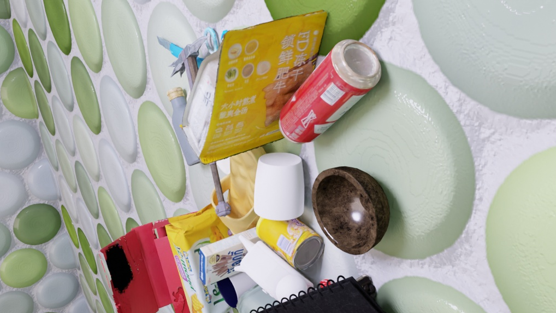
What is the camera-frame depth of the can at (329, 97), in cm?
65.3
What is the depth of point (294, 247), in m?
0.807
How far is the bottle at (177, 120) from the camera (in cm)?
105.6
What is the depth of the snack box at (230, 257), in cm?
93.2
